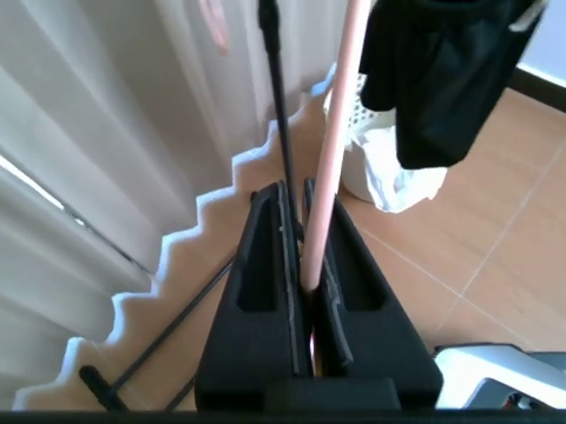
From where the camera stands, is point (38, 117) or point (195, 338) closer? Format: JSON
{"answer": "point (38, 117)"}
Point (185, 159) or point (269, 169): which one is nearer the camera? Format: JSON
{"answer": "point (185, 159)"}
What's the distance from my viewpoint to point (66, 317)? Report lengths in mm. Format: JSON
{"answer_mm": 997}
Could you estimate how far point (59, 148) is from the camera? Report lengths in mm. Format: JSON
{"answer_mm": 695}
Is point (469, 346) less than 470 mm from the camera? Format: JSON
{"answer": false}
